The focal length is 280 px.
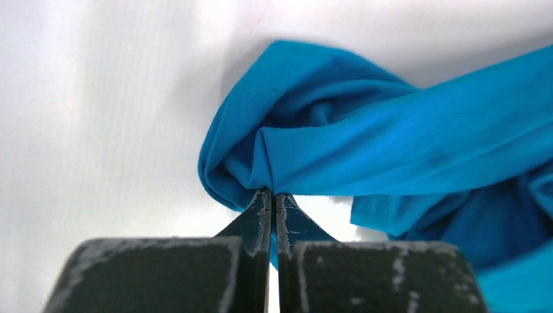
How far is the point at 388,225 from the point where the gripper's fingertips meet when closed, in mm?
70

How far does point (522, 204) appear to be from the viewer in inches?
5.66

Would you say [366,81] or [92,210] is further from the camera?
[92,210]

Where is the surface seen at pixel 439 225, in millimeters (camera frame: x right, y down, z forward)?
(92, 40, 160)

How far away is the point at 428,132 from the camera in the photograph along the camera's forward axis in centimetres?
14.3

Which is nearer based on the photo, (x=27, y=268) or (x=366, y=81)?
(x=366, y=81)

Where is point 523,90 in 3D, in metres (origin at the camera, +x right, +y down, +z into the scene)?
(0.129, -0.035, 0.146)

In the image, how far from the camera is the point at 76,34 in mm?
160

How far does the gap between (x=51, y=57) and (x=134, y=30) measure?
50 millimetres

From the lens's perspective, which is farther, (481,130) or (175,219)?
(175,219)

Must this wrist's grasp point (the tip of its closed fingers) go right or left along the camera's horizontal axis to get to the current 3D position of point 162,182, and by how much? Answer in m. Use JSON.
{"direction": "left", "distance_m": 0.072}

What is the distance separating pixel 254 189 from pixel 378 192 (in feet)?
0.216

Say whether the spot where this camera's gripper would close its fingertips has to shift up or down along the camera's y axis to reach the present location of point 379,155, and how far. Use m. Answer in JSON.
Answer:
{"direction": "up", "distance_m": 0.020}

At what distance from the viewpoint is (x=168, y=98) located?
16.8cm

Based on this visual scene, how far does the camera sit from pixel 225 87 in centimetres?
16.8

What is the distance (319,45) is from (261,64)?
34 millimetres

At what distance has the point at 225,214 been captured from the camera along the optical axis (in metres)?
0.183

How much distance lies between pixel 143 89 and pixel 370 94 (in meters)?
0.133

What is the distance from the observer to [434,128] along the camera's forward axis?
0.470 feet

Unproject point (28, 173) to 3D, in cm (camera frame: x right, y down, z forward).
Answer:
(-15.6, 1.1, 17.3)

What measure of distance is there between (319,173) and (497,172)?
9.9 centimetres

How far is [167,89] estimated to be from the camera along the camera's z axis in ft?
0.549

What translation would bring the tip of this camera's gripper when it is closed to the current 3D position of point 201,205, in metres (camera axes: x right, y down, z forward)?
(-0.048, 0.012, 0.032)

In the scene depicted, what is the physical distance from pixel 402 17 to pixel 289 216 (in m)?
0.142

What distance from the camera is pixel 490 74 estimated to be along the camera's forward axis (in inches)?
5.72
